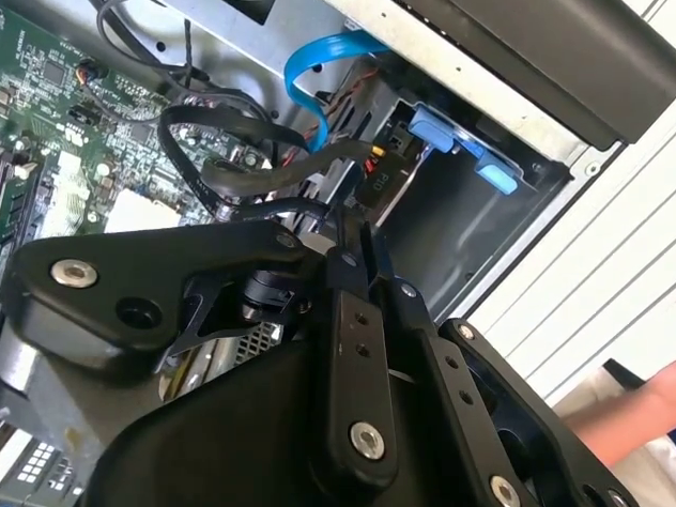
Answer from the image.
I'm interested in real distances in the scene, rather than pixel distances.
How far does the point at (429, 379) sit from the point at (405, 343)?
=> About 17mm.
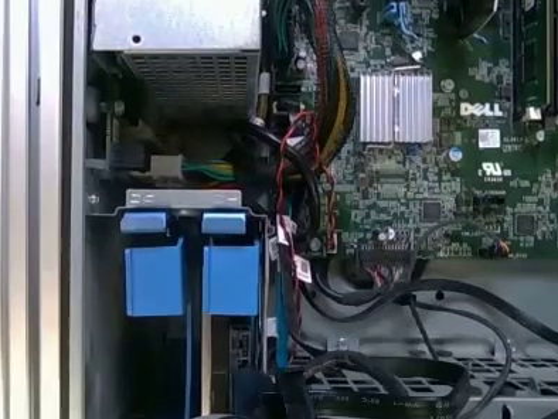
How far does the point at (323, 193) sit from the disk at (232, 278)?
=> About 152mm.
